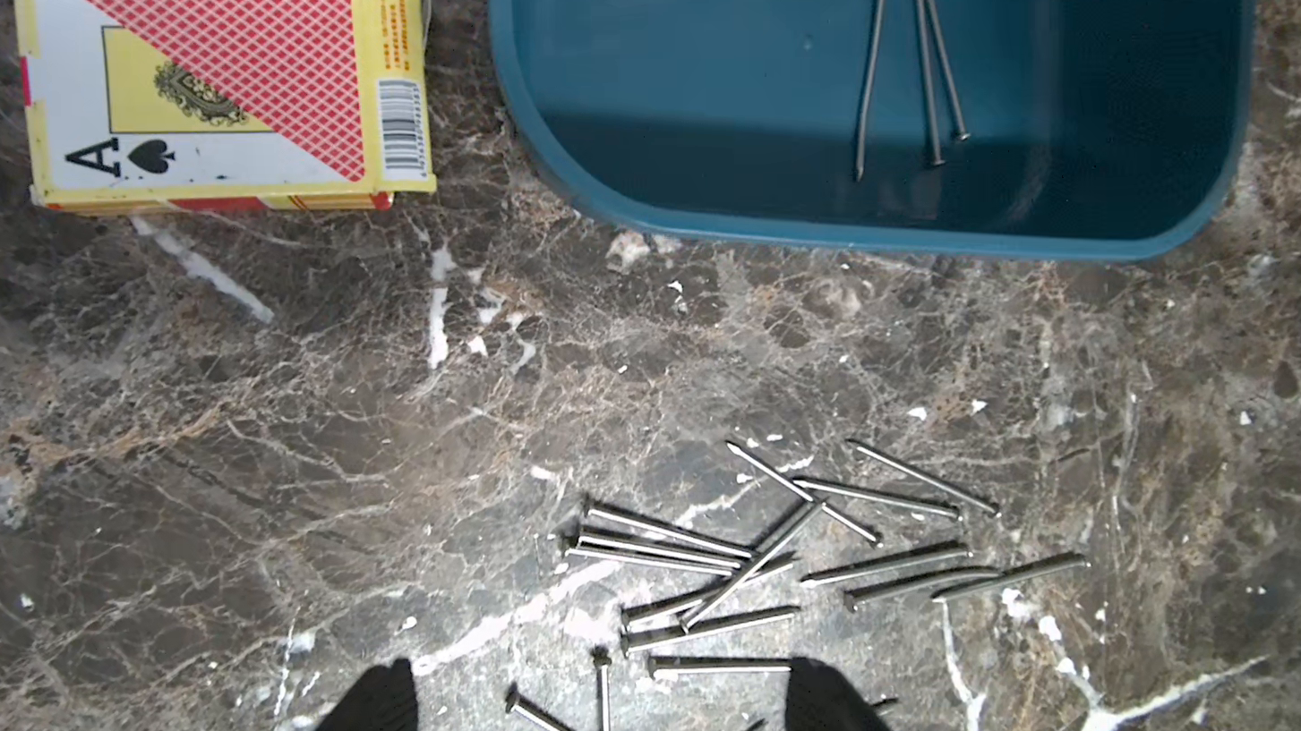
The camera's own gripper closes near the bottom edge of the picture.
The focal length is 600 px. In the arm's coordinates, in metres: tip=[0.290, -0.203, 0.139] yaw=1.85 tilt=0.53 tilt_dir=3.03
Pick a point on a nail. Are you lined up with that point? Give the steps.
Nail: at (855, 443)
Spot straight below the gripper: (529, 509)
Offset right in the image ≈ 0.130 m
Offset up in the image ≈ 0.018 m
Image right, in the arm's axes = (cos(yaw), sin(yaw)) = (cos(1.85), sin(1.85)) = (-0.276, 0.961)
Image up, in the arm's axes = (-sin(yaw), cos(yaw)) = (-0.961, -0.276)
Move = offset right × image right + offset up × image up = 0.130 × (-0.276, 0.961) + 0.018 × (-0.961, -0.276) = (-0.053, 0.120) m
Target = tip + move = (0.290, -0.203) + (-0.053, 0.120) = (0.237, -0.083) m
Length of the move = √((-0.053)² + 0.120²) = 0.131 m
Lined up (within 0.02 m)? 0.131 ≥ 0.02, so no
